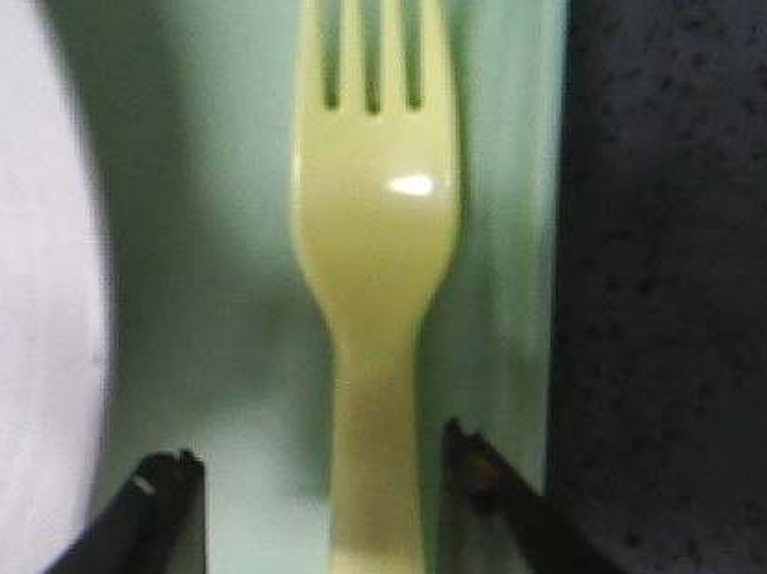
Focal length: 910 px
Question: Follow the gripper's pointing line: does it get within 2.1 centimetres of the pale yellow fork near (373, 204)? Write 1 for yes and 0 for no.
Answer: 0

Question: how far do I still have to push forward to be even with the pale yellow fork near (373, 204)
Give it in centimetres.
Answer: Roughly 3.3 centimetres

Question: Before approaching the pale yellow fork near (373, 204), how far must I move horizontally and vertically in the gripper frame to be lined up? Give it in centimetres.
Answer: Right by 0.8 centimetres and up by 3.2 centimetres

